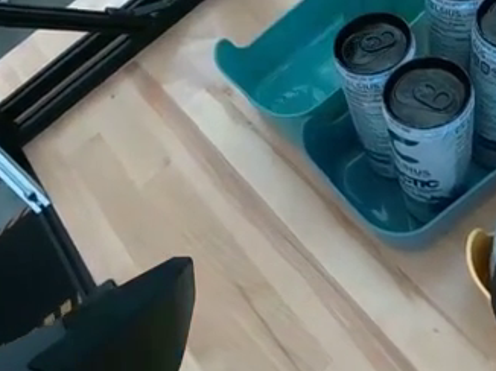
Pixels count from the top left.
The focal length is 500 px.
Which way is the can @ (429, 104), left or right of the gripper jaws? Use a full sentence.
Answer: The lateral correction needed for the can @ (429, 104) is to the right.
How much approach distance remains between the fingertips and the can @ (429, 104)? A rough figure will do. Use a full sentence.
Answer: The approach-axis offset between the TCP and the can @ (429, 104) is 0.21 metres.
